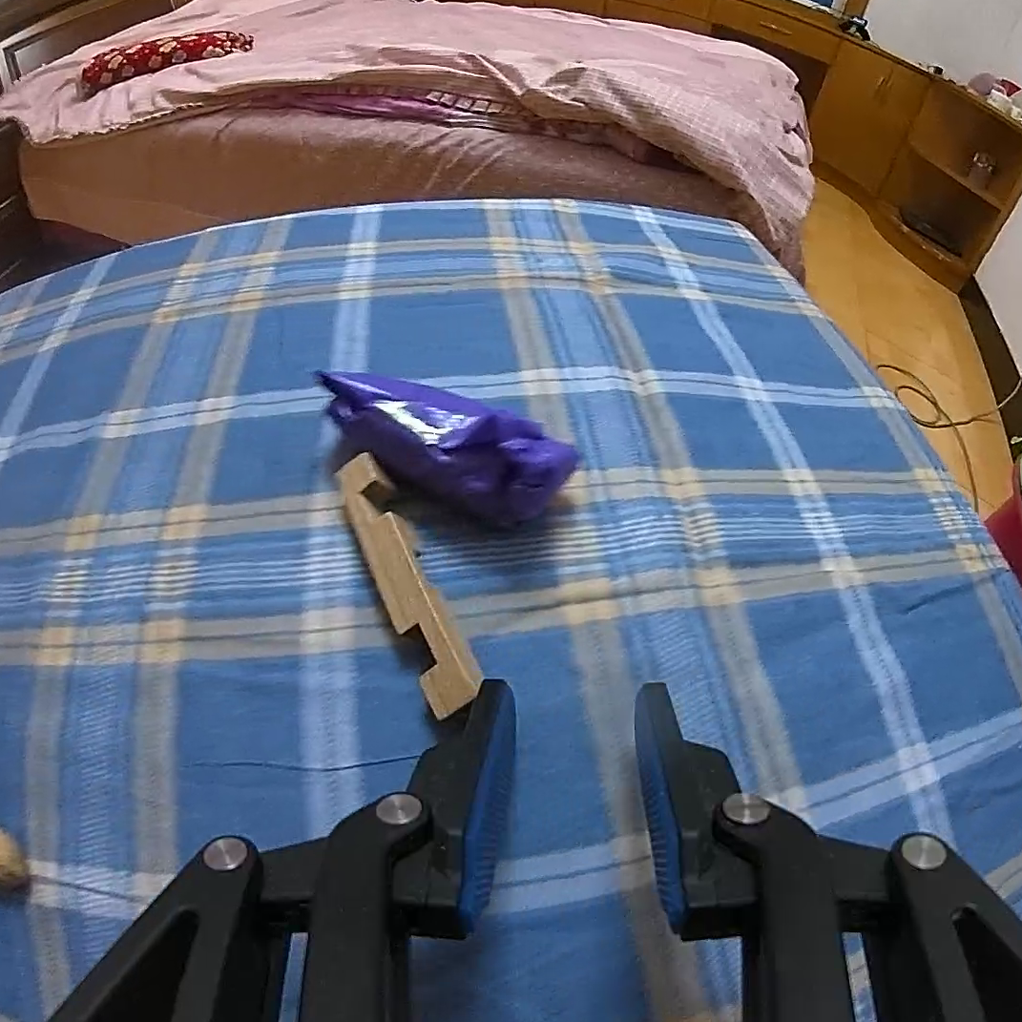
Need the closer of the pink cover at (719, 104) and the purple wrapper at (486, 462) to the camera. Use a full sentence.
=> Between the pink cover at (719, 104) and the purple wrapper at (486, 462), the one closer to the camera is the purple wrapper.
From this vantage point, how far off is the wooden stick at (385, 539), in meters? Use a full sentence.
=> The wooden stick at (385, 539) sits 0.144 meters from the camera.
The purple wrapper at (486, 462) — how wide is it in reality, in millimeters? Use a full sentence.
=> The purple wrapper at (486, 462) is approximately 27 millimeters in width.
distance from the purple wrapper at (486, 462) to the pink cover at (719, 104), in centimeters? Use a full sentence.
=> From the purple wrapper at (486, 462) to the pink cover at (719, 104) it is 72.4 centimeters.
